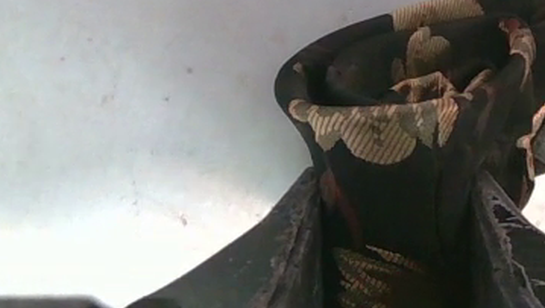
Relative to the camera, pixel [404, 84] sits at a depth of 14.2 cm.
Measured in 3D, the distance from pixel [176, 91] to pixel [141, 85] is 0.8 cm.
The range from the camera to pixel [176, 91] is 15.7 cm.
